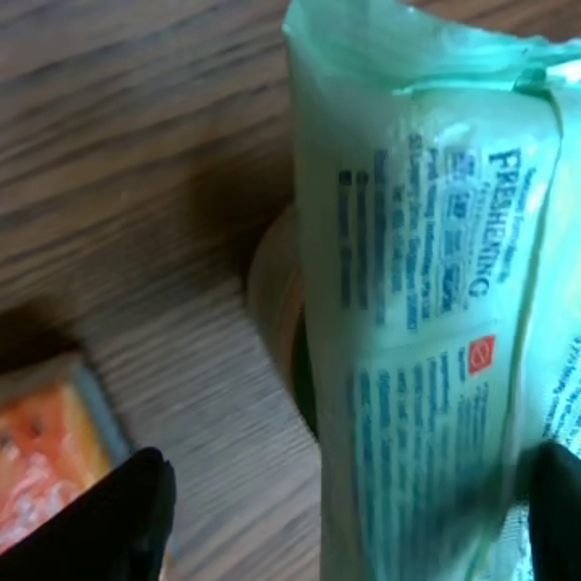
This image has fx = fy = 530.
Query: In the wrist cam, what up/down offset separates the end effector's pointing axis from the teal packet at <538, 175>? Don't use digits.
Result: Six centimetres up.
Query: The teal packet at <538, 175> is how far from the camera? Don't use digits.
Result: Six centimetres.
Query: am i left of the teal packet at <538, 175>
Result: Yes.
